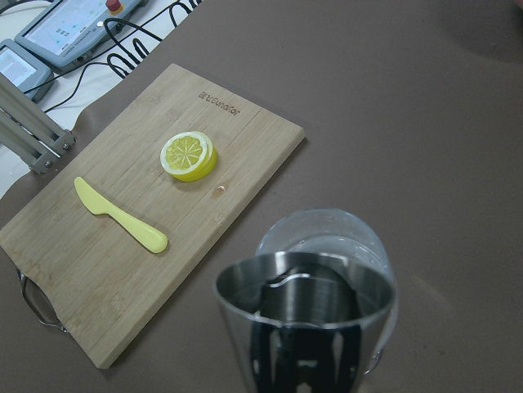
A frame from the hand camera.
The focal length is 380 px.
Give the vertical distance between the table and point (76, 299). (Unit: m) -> around 0.016 m
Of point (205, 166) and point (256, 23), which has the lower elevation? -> point (256, 23)
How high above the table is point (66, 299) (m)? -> around 0.016 m
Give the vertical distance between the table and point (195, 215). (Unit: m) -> around 0.016 m
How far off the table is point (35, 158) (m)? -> around 0.028 m
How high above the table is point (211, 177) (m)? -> around 0.016 m
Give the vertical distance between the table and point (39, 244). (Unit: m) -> around 0.016 m
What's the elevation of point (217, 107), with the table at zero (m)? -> around 0.015 m
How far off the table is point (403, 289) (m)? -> around 0.000 m
